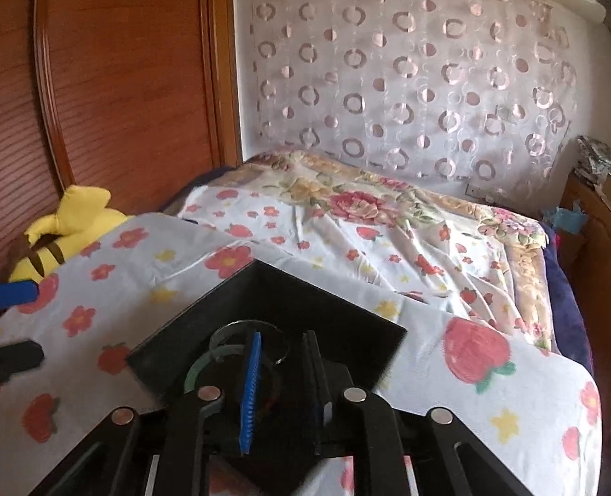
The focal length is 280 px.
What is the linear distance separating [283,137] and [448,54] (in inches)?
53.21

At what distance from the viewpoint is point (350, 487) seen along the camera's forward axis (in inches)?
5.01

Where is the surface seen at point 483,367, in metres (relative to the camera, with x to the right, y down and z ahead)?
(0.159, 0.100, 0.196)

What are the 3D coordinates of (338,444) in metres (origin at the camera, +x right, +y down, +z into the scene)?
(0.010, 0.053, 0.063)

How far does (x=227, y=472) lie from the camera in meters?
0.131

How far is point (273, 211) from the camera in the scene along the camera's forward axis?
92.1 centimetres

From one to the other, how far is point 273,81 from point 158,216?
183.3 cm

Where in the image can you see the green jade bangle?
(200, 364)

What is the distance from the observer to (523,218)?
0.952 m

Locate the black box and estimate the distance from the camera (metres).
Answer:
(283,295), 0.208 metres

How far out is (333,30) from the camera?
1.443m

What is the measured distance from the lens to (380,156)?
1.840 meters

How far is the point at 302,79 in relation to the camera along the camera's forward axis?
5.675 ft

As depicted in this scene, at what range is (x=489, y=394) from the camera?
17.4 cm

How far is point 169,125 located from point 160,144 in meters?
0.080

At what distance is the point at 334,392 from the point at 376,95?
191.0 centimetres

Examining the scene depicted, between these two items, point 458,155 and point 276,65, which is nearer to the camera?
point 458,155

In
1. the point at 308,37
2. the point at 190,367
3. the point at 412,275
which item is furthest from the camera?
the point at 308,37

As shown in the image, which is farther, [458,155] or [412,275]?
[458,155]
